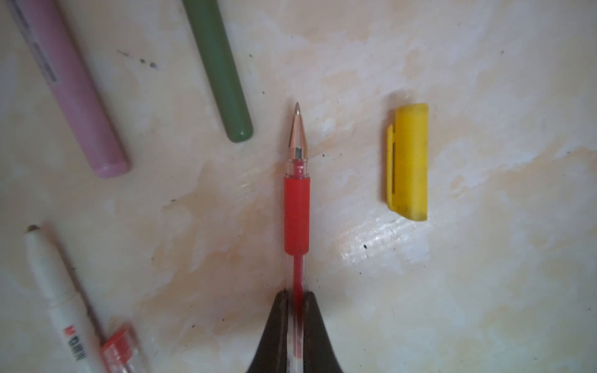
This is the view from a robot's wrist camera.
What's the physical length of the yellow pen cap at (407, 162)? No need to be exact.
Answer:
approximately 4 cm
How far is the white pen at (54, 291) from me, looking through this camera? No need to be exact.
Answer:
approximately 9 cm
The red cap at (117, 350) from the yellow pen cap at (407, 162), distance? No need to be exact.
Answer:
approximately 14 cm
